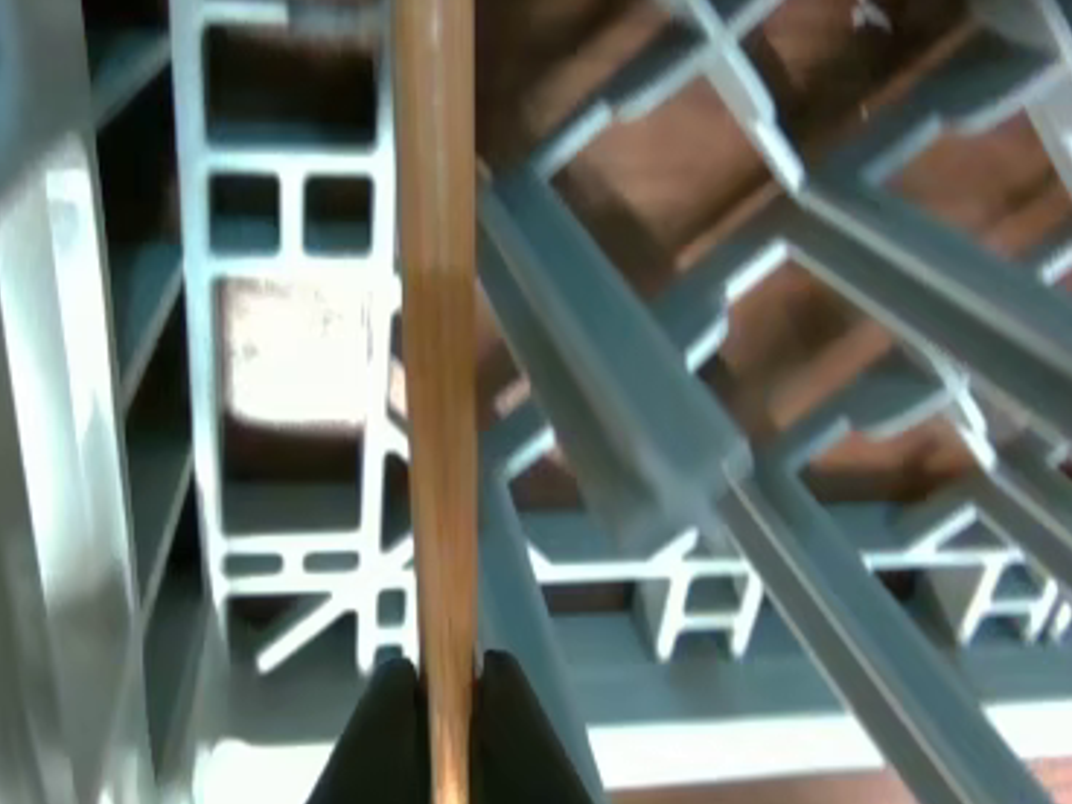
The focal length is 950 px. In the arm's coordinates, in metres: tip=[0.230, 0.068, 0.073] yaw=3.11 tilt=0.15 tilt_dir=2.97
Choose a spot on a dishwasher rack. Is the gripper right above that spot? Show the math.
Dishwasher rack: pixel (671, 426)
Spot straight below the gripper: (365, 406)
Offset right in the image ≈ 0.020 m
Offset up in the image ≈ 0.037 m (measured parallel to the ground, though from here the point appears below the landing spot)
Image right, in the arm's axes = (cos(yaw), sin(yaw)) = (cos(3.11), sin(3.11)) = (-1.000, 0.032)
Image up, in the arm's axes = (-sin(yaw), cos(yaw)) = (-0.032, -1.000)
Move = offset right · image right + offset up · image up = 0.020 · (-1.000, 0.032) + 0.037 · (-0.032, -1.000) = (-0.021, -0.036) m
Goal = tip + move = (0.230, 0.068) + (-0.021, -0.036) = (0.209, 0.032) m
Length of the move = √((-0.021)² + (-0.036)²) = 0.042 m
Lined up (within 0.02 m)? 0.042 ≥ 0.02, so no
